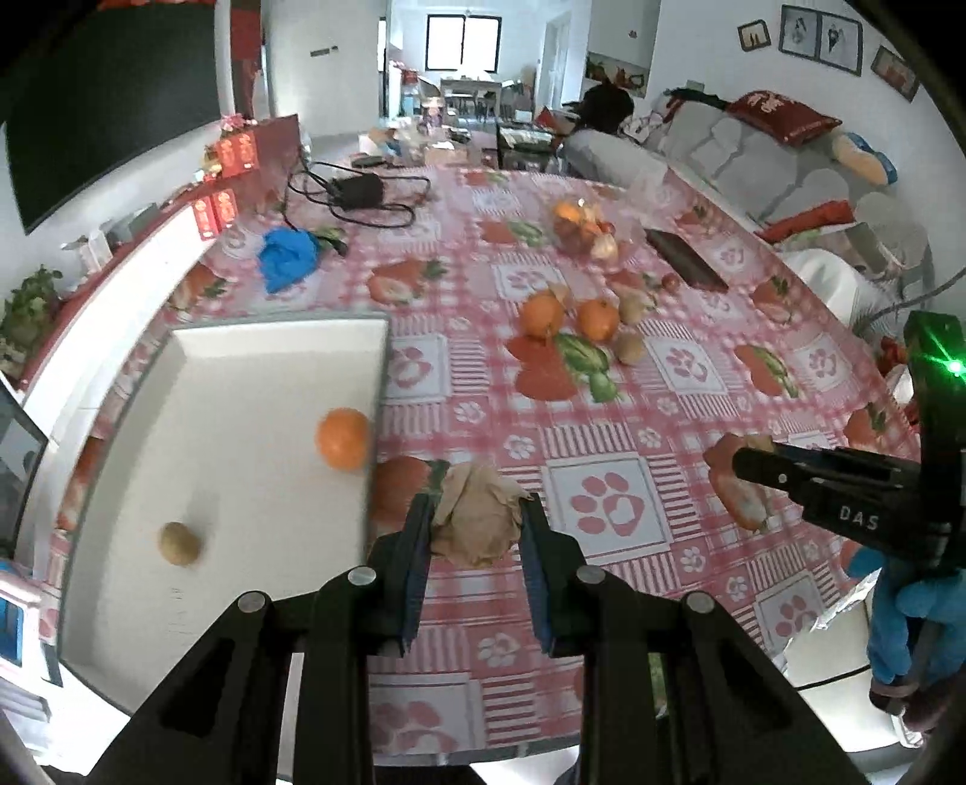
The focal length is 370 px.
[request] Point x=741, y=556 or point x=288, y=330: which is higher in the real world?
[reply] point x=288, y=330
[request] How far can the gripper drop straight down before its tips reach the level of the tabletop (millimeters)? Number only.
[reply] 71
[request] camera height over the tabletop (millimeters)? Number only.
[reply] 195
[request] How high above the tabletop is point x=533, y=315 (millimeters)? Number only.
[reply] 24
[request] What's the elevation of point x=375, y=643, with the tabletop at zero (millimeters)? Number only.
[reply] 113
